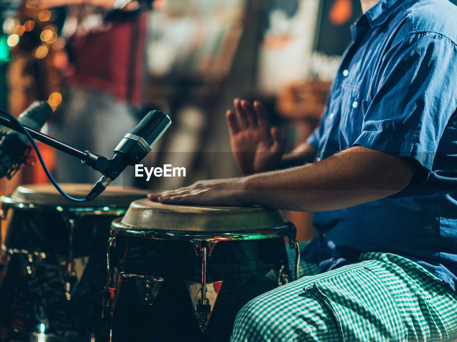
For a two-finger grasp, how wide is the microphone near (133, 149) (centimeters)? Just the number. 4.4
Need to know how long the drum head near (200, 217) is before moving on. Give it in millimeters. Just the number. 264
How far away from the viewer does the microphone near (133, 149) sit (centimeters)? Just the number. 117.8
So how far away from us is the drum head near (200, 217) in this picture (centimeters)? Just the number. 122.8
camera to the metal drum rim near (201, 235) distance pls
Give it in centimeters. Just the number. 121.2
